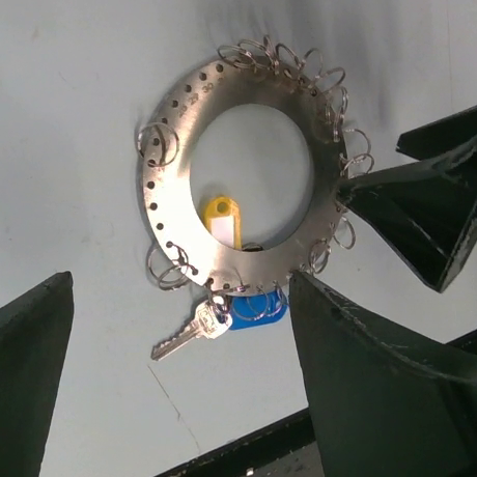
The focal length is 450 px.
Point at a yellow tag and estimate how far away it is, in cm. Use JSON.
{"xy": [220, 217], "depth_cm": 25.5}
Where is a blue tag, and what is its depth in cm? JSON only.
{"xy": [257, 310], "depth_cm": 27.8}
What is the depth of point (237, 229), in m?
0.261
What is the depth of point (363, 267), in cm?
31.3
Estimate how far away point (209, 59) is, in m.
0.244
